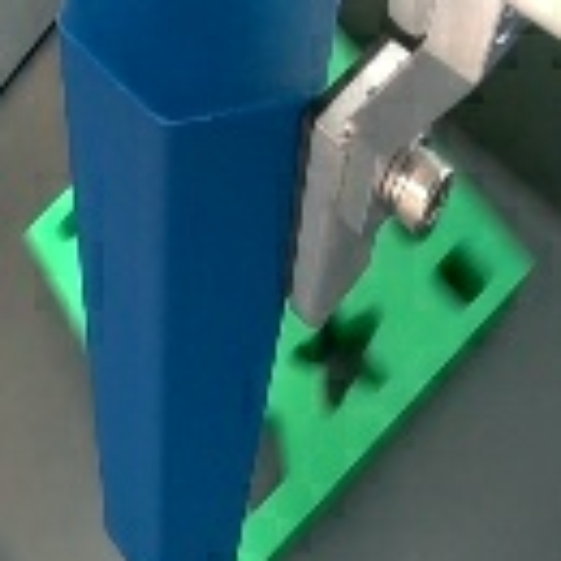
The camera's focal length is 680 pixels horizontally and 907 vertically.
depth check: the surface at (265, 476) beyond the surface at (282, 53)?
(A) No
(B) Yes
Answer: (B)
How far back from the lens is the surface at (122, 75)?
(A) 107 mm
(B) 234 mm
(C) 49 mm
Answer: (A)
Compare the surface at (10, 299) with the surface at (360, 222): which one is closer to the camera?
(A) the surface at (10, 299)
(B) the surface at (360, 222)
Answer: (B)
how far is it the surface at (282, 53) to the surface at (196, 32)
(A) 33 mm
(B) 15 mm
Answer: (B)
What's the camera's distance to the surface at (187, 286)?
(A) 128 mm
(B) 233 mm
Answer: (A)
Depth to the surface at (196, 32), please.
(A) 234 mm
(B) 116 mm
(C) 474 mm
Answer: (B)
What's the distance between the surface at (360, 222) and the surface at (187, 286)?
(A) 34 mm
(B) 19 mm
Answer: (A)
